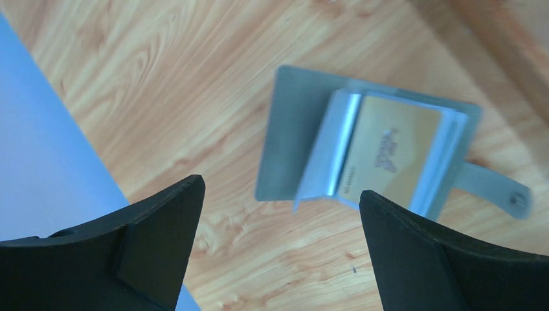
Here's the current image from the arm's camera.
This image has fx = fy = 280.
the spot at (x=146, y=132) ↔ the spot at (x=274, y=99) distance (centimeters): 17.0
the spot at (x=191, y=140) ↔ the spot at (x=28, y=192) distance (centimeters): 18.8
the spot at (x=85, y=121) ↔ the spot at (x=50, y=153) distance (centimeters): 5.5
